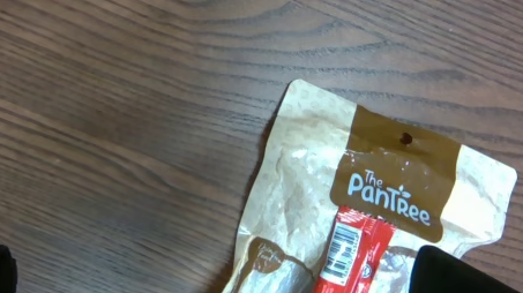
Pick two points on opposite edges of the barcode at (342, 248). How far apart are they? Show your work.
True size ≈ 3.2 cm
Edges: (333, 281), (349, 226)
Size in the image = √((349 - 333)² + (281 - 226)²) = 57 px
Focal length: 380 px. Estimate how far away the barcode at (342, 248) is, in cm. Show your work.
Depth = focal length · true size / size in the image = 380 · 3.2 / 57 = 21.3 cm
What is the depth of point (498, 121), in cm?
23.7
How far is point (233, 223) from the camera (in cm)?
24.1
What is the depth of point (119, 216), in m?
0.239
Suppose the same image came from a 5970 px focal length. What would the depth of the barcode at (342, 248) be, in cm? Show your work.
Depth = focal length · true size / size in the image = 5970 · 3.2 / 57 = 335.2 cm
